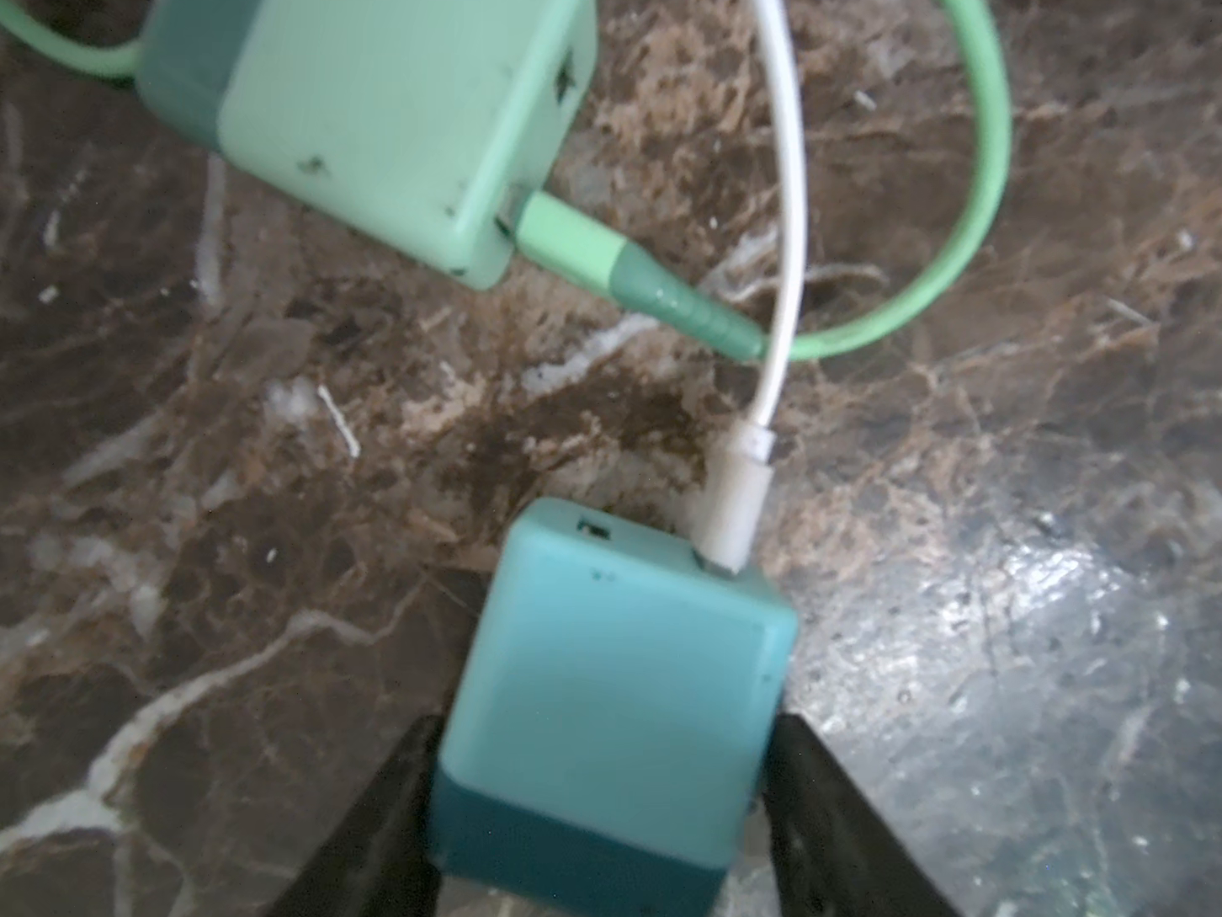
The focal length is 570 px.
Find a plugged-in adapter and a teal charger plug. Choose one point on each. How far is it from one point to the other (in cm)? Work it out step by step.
Plugged-in adapter: pixel (372, 55), depth ≈ 6.8 cm
Teal charger plug: pixel (629, 654), depth ≈ 7.2 cm
Offset across the image ≈ 7.5 cm
Depth offset = 7.2 − 6.8 = 0.4 cm
Distance = √(offset across the image² + depth offset²) = √(7.5² + 0.4²) = 7.5 cm
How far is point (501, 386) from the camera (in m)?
0.10
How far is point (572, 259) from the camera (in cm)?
7.4
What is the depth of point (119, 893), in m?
0.10
